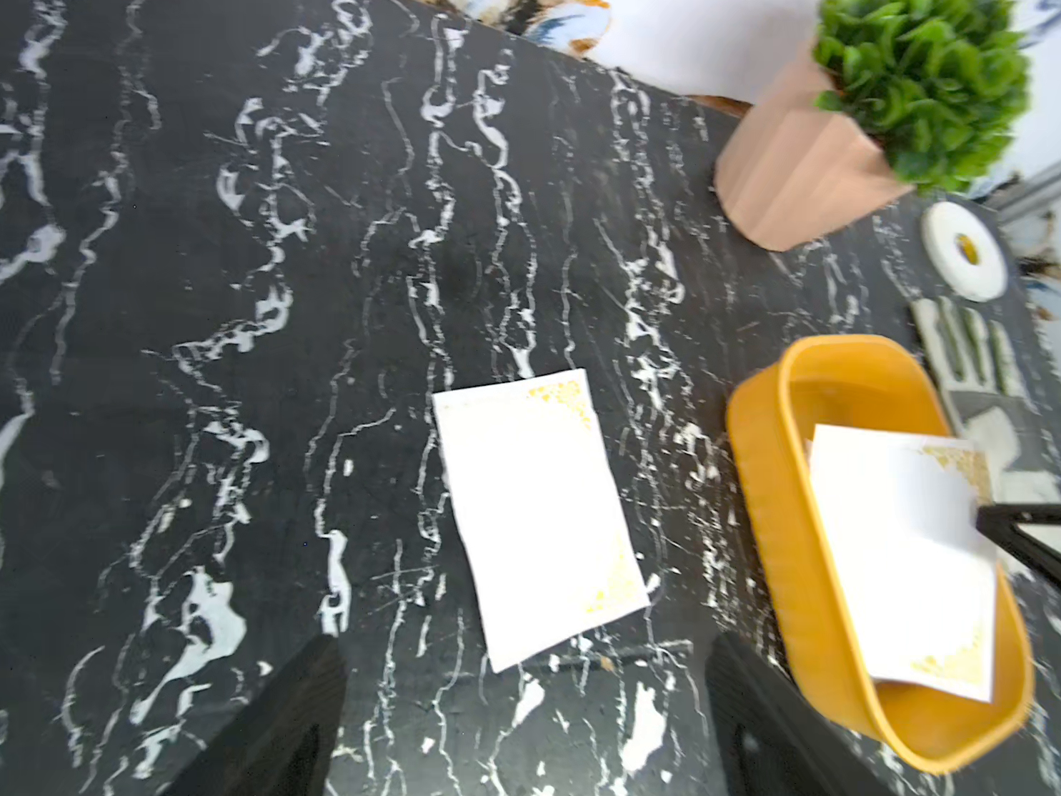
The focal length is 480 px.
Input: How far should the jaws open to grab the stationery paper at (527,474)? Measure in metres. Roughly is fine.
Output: about 0.10 metres
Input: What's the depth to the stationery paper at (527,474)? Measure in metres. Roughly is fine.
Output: about 0.29 metres
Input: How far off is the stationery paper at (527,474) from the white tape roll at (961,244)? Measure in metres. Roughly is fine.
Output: about 0.62 metres
